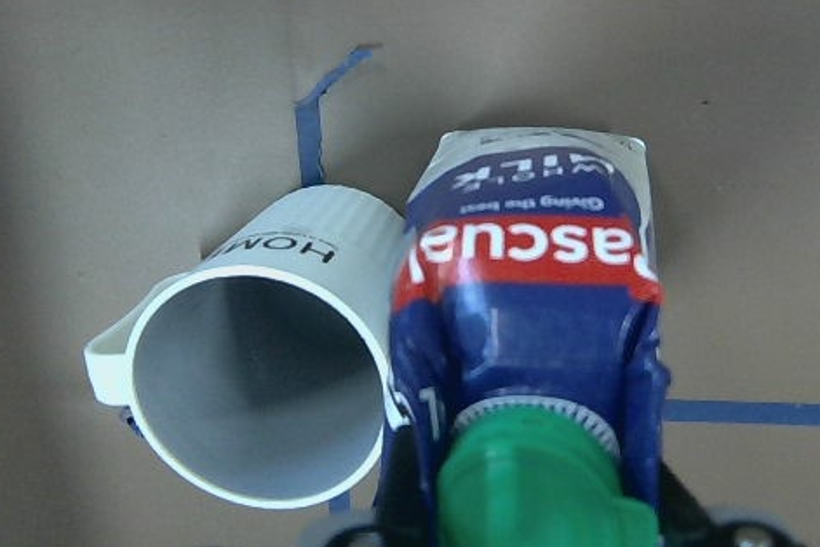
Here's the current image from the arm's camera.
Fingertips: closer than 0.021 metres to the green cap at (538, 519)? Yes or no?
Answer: no
